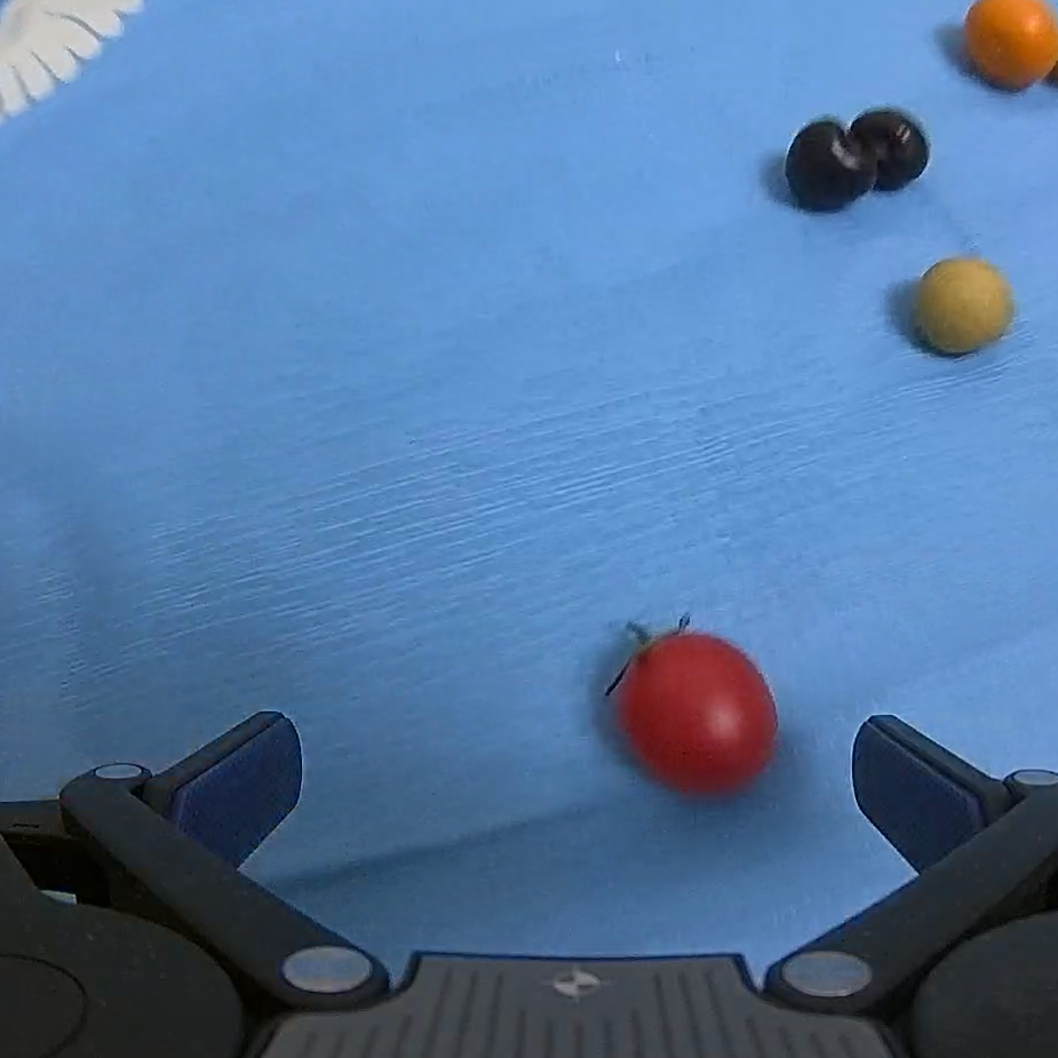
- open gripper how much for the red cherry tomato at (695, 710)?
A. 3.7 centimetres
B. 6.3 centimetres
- A
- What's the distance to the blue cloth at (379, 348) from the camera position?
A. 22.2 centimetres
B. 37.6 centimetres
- A
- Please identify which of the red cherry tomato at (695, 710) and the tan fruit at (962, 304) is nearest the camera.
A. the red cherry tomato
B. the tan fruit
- A
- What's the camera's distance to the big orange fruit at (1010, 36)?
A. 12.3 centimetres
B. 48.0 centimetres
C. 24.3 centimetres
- C
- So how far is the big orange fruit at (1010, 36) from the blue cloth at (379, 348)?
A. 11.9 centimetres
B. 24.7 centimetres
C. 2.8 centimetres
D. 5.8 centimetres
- B
